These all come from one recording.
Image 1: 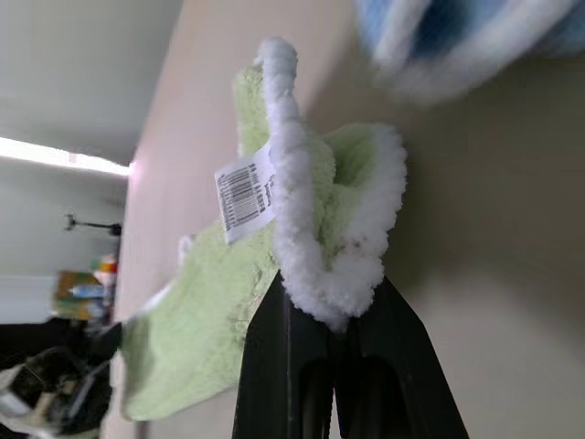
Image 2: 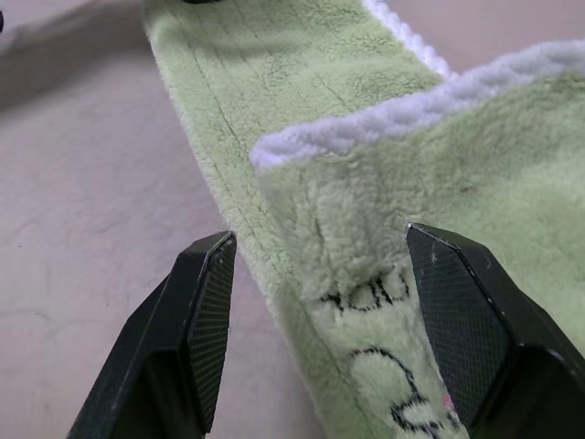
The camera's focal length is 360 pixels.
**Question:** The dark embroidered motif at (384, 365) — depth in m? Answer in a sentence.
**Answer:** The distance from the camera to the dark embroidered motif at (384, 365) comes out to 0.093 metres.

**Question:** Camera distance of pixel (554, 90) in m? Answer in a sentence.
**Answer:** From where the picture was taken, pixel (554, 90) is about 0.107 metres away.

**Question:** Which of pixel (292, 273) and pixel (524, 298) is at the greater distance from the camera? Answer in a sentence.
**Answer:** For pixel (292, 273) versus pixel (524, 298), the deeper object is pixel (292, 273).

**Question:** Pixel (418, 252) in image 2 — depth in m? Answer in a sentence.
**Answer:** Relative to the camera, pixel (418, 252) in image 2 sits at a depth of 0.089 metres.

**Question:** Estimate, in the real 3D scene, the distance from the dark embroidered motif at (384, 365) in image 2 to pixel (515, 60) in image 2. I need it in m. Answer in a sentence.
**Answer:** Taking depth into account, the dark embroidered motif at (384, 365) in image 2 and pixel (515, 60) in image 2 are 0.101 metres apart.

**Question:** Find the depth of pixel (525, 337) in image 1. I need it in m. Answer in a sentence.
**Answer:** In camera coordinates, pixel (525, 337) in image 1 has a depth of 0.086 metres.

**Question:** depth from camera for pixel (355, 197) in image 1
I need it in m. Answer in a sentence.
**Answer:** The distance from the camera to pixel (355, 197) in image 1 is 0.085 metres.

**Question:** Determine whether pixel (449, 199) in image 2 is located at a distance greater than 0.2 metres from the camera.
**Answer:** Nope.

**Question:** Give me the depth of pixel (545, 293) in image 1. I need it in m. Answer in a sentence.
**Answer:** Relative to the camera, pixel (545, 293) in image 1 sits at a depth of 0.084 metres.

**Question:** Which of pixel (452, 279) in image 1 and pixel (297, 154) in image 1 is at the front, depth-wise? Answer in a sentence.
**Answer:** Between pixel (297, 154) in image 1 and pixel (452, 279) in image 1, the nearer to the camera turns out to be pixel (297, 154) in image 1.

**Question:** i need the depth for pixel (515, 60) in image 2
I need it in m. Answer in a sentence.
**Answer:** As far as I can tell, pixel (515, 60) in image 2 is 0.112 metres from the camera.

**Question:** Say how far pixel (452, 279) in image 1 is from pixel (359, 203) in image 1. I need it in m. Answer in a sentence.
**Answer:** The real-world distance between pixel (452, 279) in image 1 and pixel (359, 203) in image 1 is approximately 0.040 metres.

